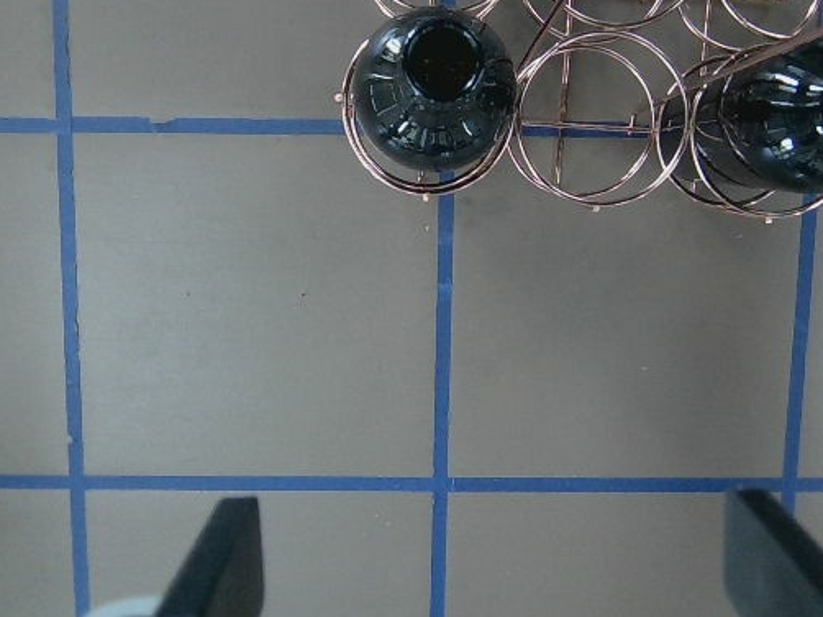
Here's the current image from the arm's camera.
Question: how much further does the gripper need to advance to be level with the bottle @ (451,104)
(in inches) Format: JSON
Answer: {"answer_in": 4}

